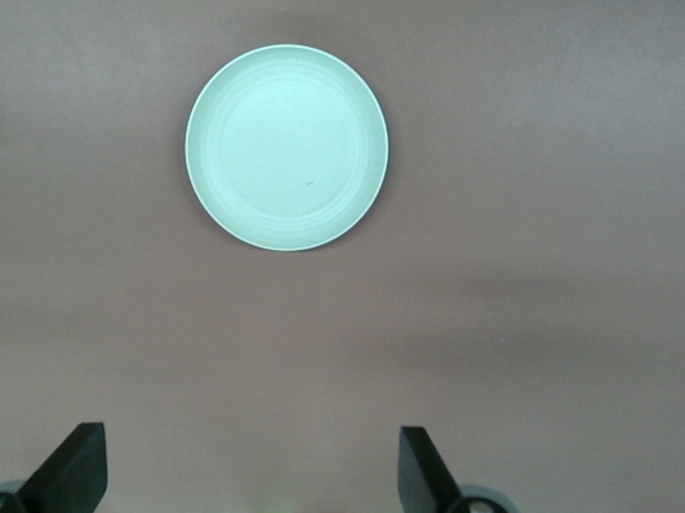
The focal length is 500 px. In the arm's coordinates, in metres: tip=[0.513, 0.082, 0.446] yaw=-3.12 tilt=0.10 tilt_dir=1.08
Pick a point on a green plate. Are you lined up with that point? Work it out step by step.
Green plate: pixel (287, 148)
Where the gripper would land: (295, 231)
Error right in the picture ~ -0.008 m
Error up in the picture ~ 0.095 m
Picture right, in the arm's axes = (cos(yaw), sin(yaw)) = (cos(-3.12), sin(-3.12)) = (-1.000, -0.022)
Picture up, in the arm's axes = (-sin(yaw), cos(yaw)) = (0.022, -1.000)
Move = error right * picture right + error up * picture up = -0.008 * (-1.000, -0.022) + 0.095 * (0.022, -1.000) = (0.010, -0.095) m
New position = tip + move = (0.513, 0.082) + (0.010, -0.095) = (0.523, -0.013) m
Distance to move = sqrt(0.010**2 + (-0.095)**2) = 0.096 m
Lined up (within 0.02 m)? 0.096 >= 0.02, so no
